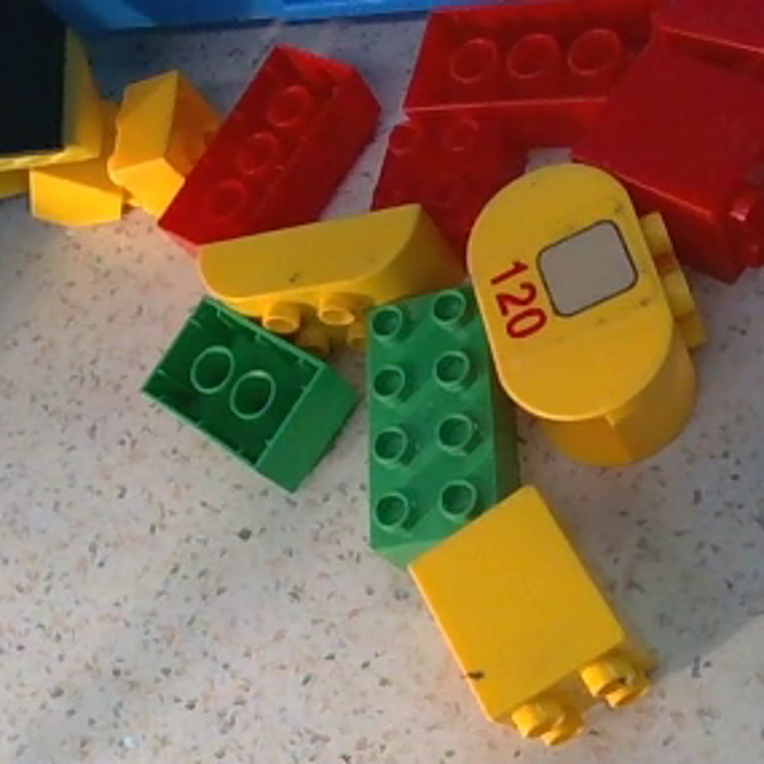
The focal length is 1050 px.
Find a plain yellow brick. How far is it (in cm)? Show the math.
Pixel: (526, 609)
Endpoints: (462, 671), (593, 583)
Apparent size = √((593 − 462)² + (671 − 583)²) = 158 px
Actual size ≈ 3.1 cm
Distance = focal length × actual size ÷ apparent size = 1050 × 3.1 ÷ 158 = 20.6 cm
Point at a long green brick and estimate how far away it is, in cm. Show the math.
Pixel: (438, 414)
Endpoints: (368, 427), (516, 424)
Apparent size = √((516 − 368)² + (427 − 424)²) = 148 px
Actual size ≈ 3.5 cm
Distance = focal length × actual size ÷ apparent size = 1050 × 3.5 ÷ 148 = 24.8 cm
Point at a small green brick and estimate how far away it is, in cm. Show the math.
Pixel: (250, 390)
Endpoints: (219, 440), (288, 341)
Apparent size = √((288 − 219)² + (440 − 341)²) = 121 px
Actual size ≈ 3.1 cm
Distance = focal length × actual size ÷ apparent size = 1050 × 3.1 ÷ 121 = 26.9 cm
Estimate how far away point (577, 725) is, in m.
0.221
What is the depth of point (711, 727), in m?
0.216
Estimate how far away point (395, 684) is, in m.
0.249
